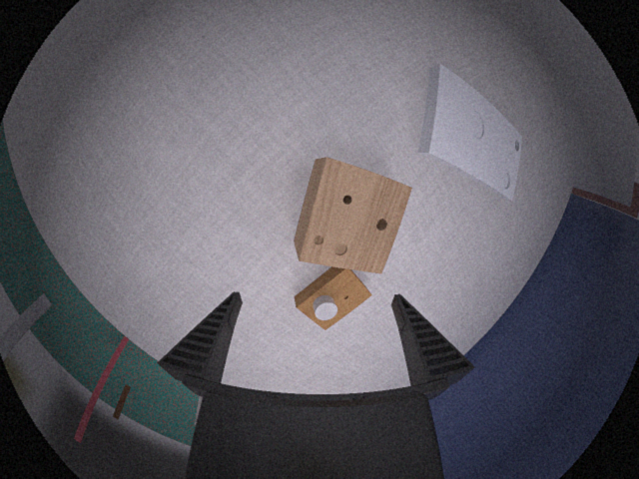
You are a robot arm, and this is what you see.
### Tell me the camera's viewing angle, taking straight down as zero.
23°

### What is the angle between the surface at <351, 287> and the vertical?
90°

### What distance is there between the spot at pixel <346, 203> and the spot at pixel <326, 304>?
3.9 inches

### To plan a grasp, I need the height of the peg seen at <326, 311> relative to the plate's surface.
0.5 inches

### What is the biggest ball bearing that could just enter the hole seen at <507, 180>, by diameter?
1.0 inches

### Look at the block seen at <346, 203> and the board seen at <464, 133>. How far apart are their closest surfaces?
2.0 inches

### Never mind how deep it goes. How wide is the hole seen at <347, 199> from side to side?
0.3 inches

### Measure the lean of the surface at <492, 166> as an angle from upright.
90°

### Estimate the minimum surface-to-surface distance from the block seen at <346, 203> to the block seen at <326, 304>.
0.3 inches

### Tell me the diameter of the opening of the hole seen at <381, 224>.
0.4 inches

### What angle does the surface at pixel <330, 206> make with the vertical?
90°

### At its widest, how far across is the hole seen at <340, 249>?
0.4 inches

